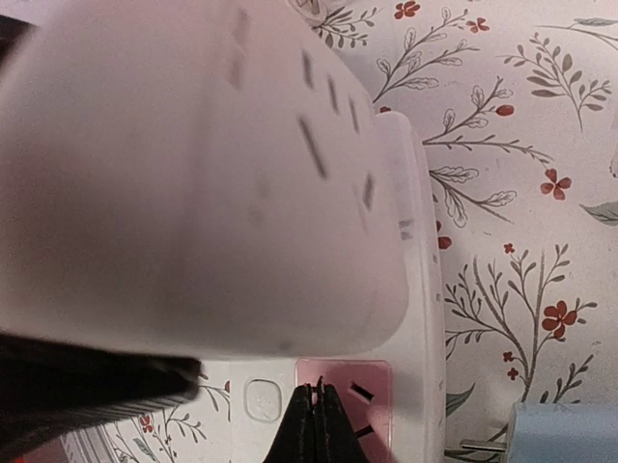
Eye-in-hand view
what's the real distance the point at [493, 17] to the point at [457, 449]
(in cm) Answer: 19.7cm
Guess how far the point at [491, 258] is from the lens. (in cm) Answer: 10.8cm
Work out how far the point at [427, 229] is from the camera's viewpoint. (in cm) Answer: 9.9cm
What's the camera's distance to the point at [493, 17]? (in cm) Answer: 12.7cm
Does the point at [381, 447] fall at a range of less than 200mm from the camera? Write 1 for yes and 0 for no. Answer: 1
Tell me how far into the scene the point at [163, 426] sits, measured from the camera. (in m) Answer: 0.171m
